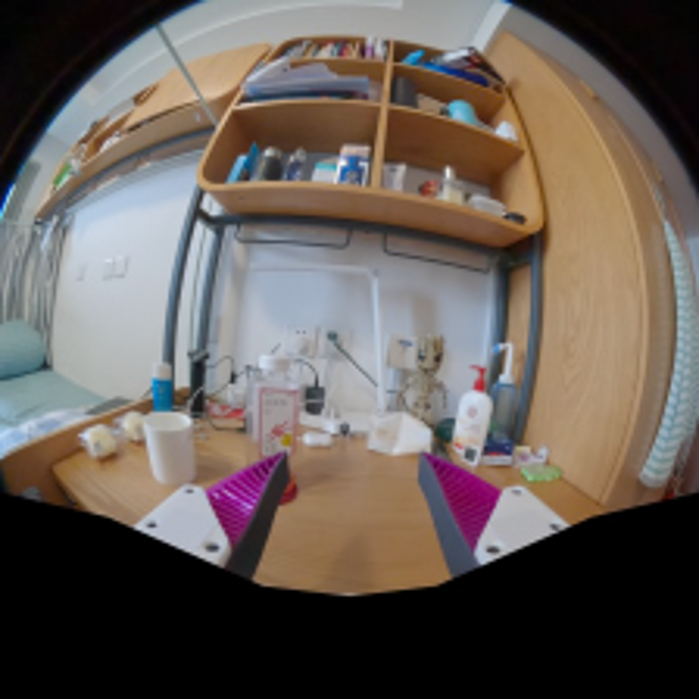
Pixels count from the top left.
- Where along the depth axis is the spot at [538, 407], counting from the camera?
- 516 millimeters
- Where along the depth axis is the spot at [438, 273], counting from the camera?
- 733 millimeters
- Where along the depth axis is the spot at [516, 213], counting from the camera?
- 470 millimeters
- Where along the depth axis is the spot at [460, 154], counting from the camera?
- 580 millimeters
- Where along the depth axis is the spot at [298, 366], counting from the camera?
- 718 millimeters
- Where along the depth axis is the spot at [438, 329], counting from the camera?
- 740 millimeters
